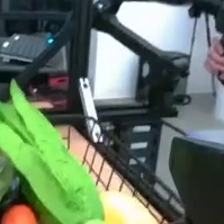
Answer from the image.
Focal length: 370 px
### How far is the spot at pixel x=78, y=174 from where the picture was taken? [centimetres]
around 35.4 centimetres

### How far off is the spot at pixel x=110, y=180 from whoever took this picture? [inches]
around 24.9 inches

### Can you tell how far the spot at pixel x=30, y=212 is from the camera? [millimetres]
around 341 millimetres

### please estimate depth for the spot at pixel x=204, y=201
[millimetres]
around 100 millimetres

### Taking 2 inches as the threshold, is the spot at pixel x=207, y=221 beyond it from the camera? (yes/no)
yes

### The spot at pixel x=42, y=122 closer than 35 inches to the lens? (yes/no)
yes

